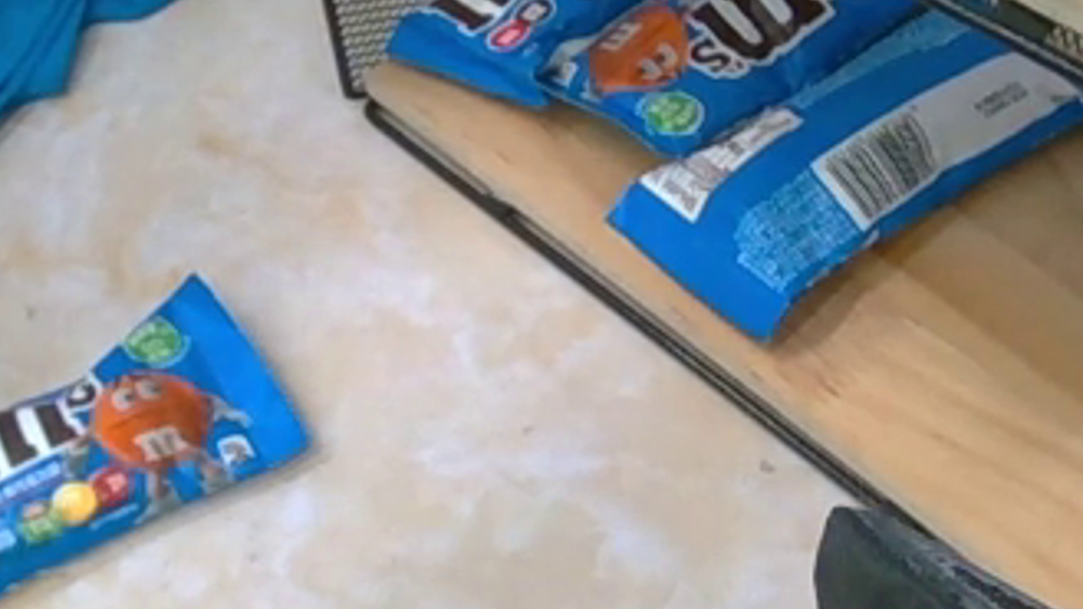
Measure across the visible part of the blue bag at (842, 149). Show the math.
Physical span ≈ 4.6 cm
Opposite edges: (804, 93), (897, 229)
Span in pixels = √((897 - 804)² + (229 - 93)²) = 165 px
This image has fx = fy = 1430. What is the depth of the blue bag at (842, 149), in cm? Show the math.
Distance = focal length · physical span / span in pixels = 1430 · 4.6 / 165 = 39.9 cm
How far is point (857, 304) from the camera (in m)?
0.374
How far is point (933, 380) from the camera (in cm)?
35.8
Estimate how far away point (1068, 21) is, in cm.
22.6
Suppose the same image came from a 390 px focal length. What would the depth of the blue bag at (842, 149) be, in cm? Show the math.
Distance = focal length · physical span / span in pixels = 390 · 4.6 / 165 = 10.9 cm
